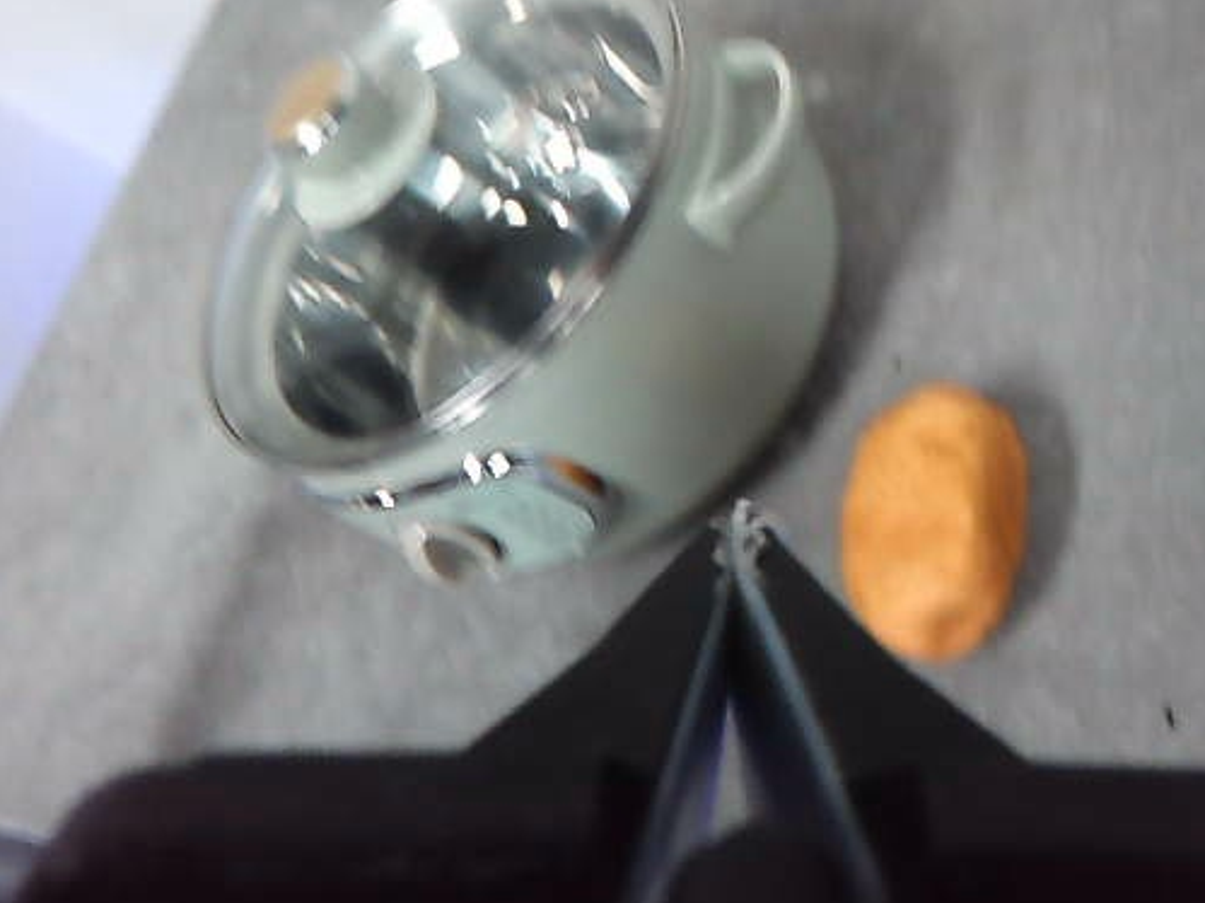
Q1. If the lid were packed so it is in the same image column as the orange-brown potato, would that mean pushing it right?
A1. Yes.

Q2. Suppose the lens faces north horizontally: is the orange-brown potato more to the east or west of the image centre?
A2. East.

Q3. At a constant speed, which of the orange-brown potato or the lid would the camera reach later if heading straight for it?
A3. The lid.

Q4. Flicking between left and right images of a stereo camera here, which would appear to jump less: the orange-brown potato or the lid?
A4. The lid.

Q5. Sweeping upward from the bottom border of the picture, would the lid be reached before the orange-brown potato?
A5. No.

